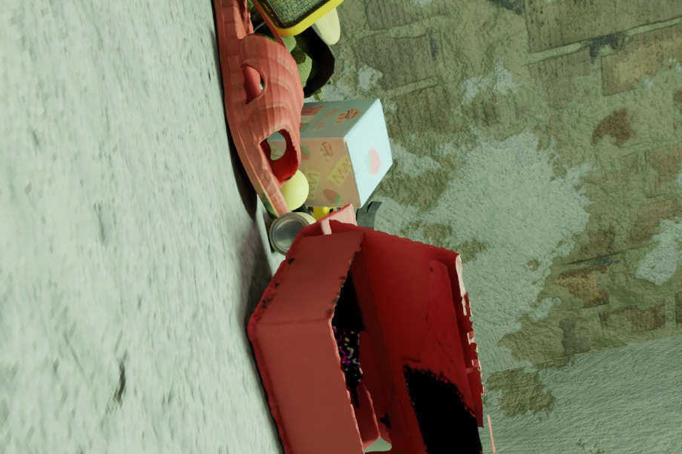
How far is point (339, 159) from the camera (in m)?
0.654
